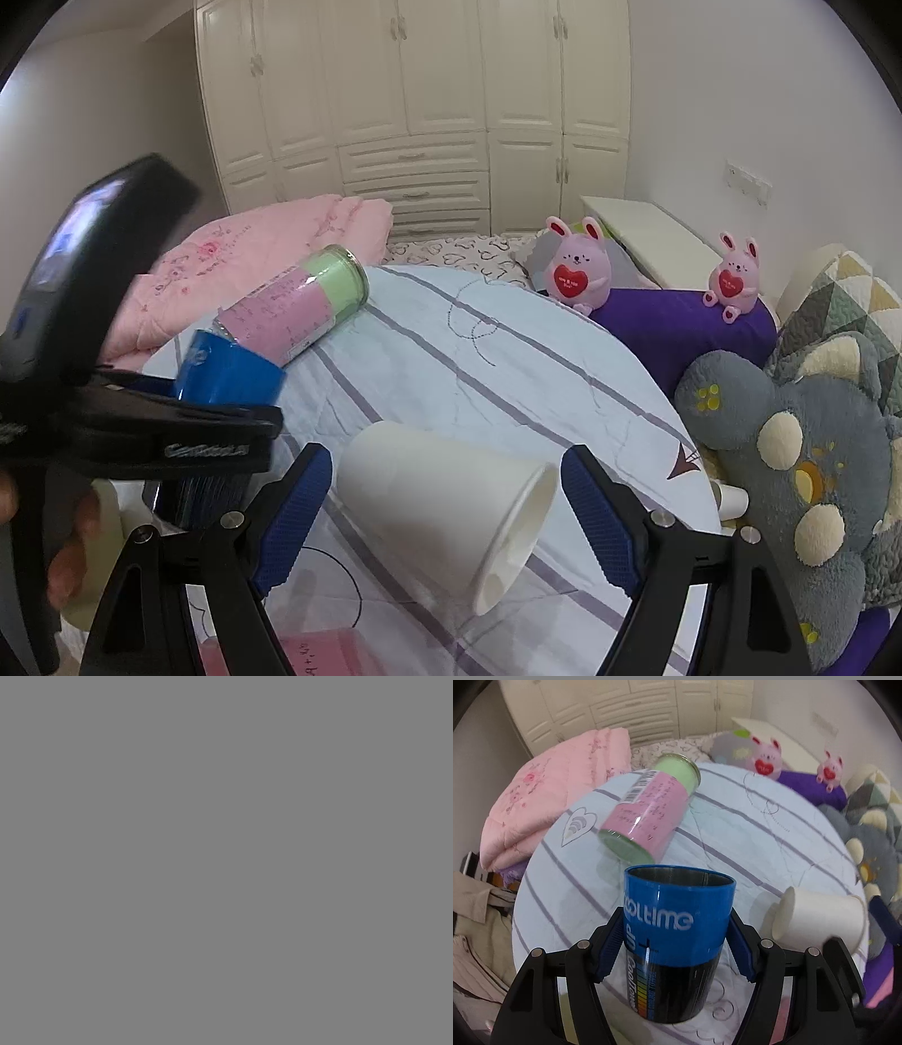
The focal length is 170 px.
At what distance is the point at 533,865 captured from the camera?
20.7cm

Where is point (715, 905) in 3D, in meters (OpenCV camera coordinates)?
(0.020, 0.020, 0.081)

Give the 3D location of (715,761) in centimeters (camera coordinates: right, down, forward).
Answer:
(25.7, -63.7, 90.7)

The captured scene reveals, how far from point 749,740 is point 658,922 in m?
1.160

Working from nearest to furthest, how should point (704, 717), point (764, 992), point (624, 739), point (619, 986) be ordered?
point (764, 992)
point (619, 986)
point (624, 739)
point (704, 717)

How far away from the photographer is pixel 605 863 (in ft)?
0.640

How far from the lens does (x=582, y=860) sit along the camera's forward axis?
20.0cm

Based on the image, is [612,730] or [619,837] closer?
[619,837]

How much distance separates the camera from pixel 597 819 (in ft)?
0.741

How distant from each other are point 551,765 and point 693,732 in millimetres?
1405

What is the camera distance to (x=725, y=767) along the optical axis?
260mm

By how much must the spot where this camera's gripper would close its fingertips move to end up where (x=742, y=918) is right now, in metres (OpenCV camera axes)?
(0.068, 0.018, 0.027)

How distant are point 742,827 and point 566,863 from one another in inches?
9.26

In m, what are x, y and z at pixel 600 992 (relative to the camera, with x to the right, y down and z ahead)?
(-0.077, 0.134, 0.133)

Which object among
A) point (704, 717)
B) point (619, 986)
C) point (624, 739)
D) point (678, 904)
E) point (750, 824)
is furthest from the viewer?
point (704, 717)

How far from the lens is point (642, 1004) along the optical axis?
3.27 inches

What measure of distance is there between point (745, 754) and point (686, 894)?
98.7cm

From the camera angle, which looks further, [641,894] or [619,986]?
[619,986]

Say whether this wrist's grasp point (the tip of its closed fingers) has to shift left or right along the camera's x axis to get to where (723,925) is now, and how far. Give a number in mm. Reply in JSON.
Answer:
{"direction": "right", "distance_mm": 28}

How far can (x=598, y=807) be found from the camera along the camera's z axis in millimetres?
238

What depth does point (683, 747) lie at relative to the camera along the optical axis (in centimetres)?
104.9

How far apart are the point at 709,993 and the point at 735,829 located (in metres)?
0.186

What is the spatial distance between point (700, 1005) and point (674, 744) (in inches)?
56.07

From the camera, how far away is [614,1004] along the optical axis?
127mm

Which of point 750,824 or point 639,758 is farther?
point 639,758

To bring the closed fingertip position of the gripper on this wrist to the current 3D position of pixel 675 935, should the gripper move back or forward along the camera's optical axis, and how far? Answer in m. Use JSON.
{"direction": "back", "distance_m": 0.053}

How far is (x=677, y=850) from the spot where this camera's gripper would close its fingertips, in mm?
83
